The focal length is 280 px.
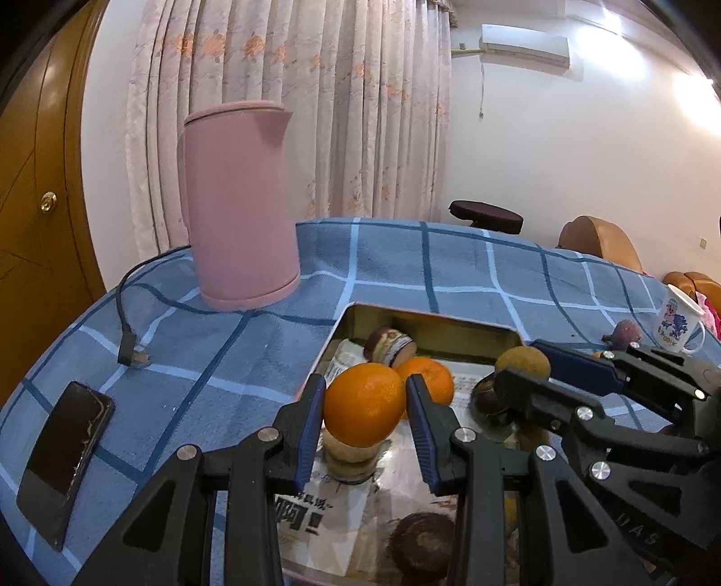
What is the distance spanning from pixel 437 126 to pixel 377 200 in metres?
1.074

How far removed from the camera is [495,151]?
201.5 cm

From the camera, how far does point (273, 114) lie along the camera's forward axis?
0.701ft

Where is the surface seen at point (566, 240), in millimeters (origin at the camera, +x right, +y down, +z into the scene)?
(1504, -522, 1604)

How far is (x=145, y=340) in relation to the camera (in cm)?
22.8

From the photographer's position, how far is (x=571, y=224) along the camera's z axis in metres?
1.491

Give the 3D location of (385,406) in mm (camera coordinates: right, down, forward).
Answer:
(9, 38, 105)

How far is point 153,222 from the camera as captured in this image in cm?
62.1

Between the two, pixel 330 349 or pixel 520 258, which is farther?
pixel 520 258

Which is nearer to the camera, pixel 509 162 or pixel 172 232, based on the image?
pixel 172 232

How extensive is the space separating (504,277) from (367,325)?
0.848 feet

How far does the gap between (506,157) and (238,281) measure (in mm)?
2615

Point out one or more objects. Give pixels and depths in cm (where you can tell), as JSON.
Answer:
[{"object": "phone", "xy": [63, 455]}, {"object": "white printed mug", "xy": [678, 325]}, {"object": "pink metal tin", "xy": [433, 322], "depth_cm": 22.1}, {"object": "pink kettle", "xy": [239, 203], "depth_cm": 24.4}]

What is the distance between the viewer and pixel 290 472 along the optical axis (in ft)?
0.217

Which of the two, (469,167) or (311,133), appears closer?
(311,133)

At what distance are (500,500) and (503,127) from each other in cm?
275.9

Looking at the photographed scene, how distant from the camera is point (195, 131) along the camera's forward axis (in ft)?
0.634

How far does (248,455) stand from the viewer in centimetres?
6.6
